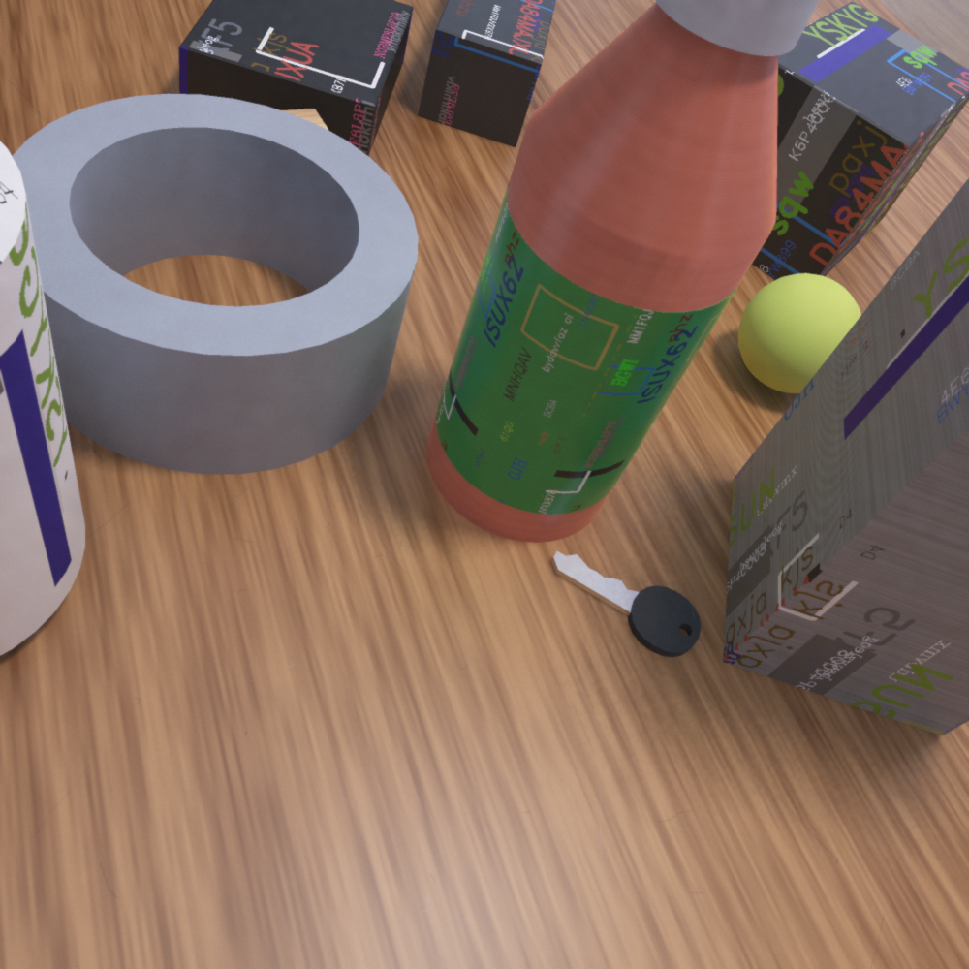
distance from camera to the box seen at (301, 58):
34 cm
the key seen at (641, 608) depth from viewpoint:
26 cm
Distance (the key seen at (641, 608), the ball seen at (795, 328)):
12 cm
3D distance between point (665, 121) and the box seen at (301, 58):
22 cm
distance from camera to the ball seen at (795, 328):
30 cm
point (487, 609) distance to camera:
25 cm
direct distance point (621, 17)–point (425, 421):
33 cm
range to point (425, 421):
28 cm
